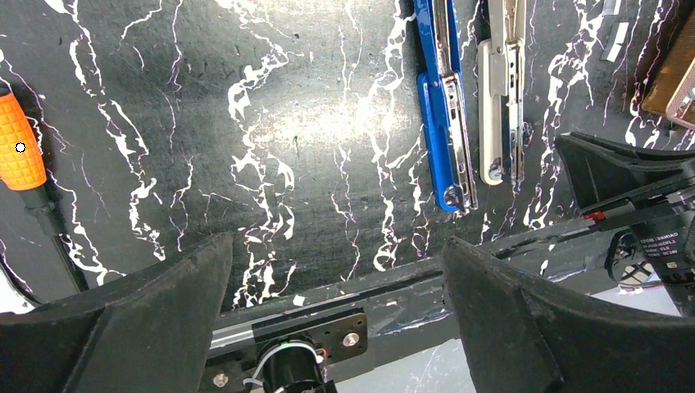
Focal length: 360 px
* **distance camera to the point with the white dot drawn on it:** 225 millimetres
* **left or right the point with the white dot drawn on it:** left
